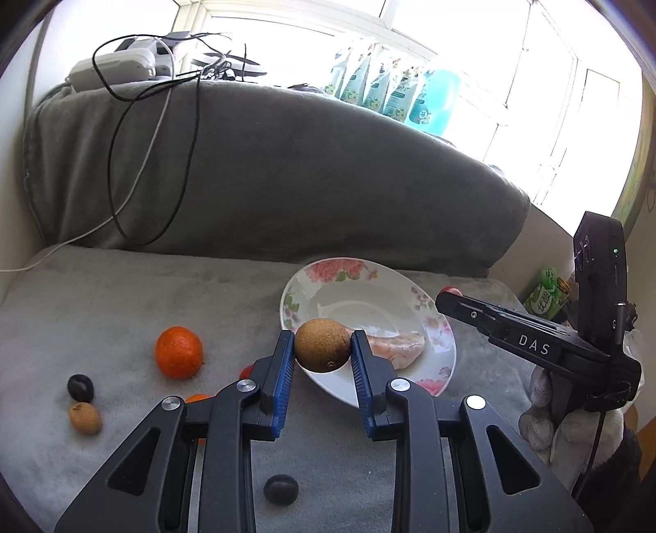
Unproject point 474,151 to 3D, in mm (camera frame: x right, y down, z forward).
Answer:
(856, -689, 1118)

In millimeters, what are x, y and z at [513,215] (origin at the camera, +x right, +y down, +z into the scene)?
(356, -108, 363)

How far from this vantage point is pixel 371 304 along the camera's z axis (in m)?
0.279

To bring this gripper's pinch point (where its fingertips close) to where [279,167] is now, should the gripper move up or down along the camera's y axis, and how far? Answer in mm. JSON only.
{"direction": "up", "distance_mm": 146}

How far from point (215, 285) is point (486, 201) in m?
0.413

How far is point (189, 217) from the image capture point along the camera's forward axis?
25.6 centimetres

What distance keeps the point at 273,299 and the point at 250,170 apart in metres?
0.137

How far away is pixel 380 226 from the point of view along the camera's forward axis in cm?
33.1

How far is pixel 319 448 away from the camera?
15.1 centimetres

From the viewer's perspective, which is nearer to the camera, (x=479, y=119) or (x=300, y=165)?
(x=300, y=165)

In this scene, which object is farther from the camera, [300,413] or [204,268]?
[204,268]

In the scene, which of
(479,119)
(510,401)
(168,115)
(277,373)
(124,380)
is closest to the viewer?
(277,373)

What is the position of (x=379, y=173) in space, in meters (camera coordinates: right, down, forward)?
(0.067, -0.118, 0.278)

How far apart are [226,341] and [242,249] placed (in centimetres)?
13.7

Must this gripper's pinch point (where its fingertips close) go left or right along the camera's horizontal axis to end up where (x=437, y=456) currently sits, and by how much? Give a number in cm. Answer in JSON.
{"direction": "right", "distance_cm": 2.7}

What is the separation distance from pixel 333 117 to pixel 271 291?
0.194 metres

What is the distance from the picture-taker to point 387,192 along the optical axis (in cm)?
29.8

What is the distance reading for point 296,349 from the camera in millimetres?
107

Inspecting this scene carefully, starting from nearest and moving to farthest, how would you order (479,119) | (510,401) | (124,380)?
(124,380), (510,401), (479,119)

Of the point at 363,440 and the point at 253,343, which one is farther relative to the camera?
the point at 253,343

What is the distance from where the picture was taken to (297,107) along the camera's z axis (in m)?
0.208

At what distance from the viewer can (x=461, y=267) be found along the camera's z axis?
1.382ft

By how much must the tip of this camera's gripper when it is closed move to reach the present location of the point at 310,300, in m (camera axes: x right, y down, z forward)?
(-0.012, -0.008, 0.113)

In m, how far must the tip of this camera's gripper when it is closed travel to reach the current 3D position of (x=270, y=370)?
0.050

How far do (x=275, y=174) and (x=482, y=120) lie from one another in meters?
1.390

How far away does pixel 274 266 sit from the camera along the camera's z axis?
292 millimetres

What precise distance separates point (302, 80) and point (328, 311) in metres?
0.664
